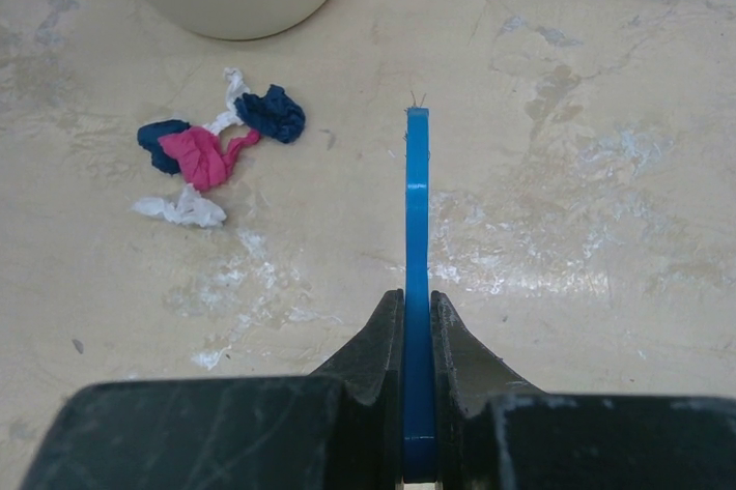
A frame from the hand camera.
The true width of the dark blue scrap at pixel x=273, y=114 is 5 centimetres.
Relative to the camera, the dark blue scrap at pixel x=273, y=114 sits at a depth of 38 centimetres.
